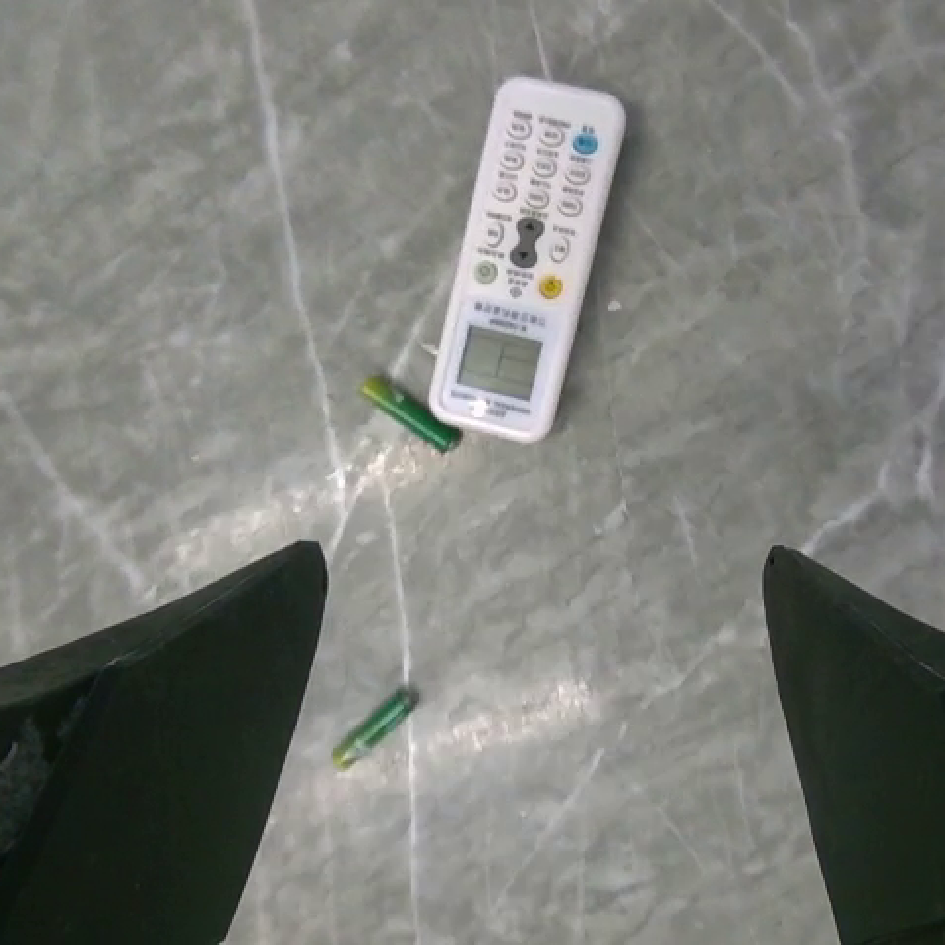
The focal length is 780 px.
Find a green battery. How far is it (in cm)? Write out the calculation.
Position in the image: (388, 398)
Edges: (367, 382), (453, 443)
Size in pixels = √((453 − 367)² + (443 − 382)²) = 105 px
Physical size ≈ 4.3 cm
Distance from the camera = focal length × physical size / size in pixels = 780 × 4.3 / 105 = 31.9 cm
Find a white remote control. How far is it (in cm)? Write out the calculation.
Position in the image: (556, 136)
Edges: (486, 432), (566, 84)
Size in pixels = √((566 − 486)² + (432 − 84)²) = 357 px
Physical size ≈ 13.0 cm
Distance from the camera = focal length × physical size / size in pixels = 780 × 13.0 / 357 = 28.4 cm
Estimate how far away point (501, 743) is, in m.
0.333
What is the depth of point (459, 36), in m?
0.304
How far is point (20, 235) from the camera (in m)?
0.332
